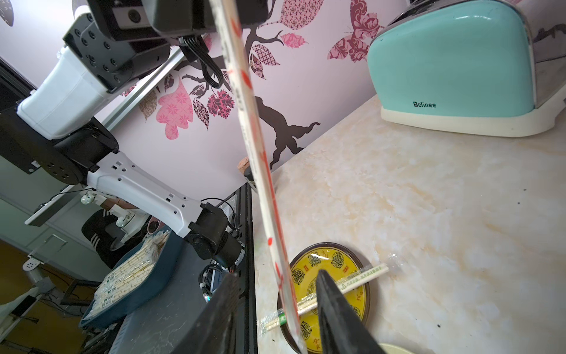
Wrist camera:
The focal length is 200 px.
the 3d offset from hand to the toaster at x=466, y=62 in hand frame Right: 260 mm; up: 90 mm; forward: 245 mm.
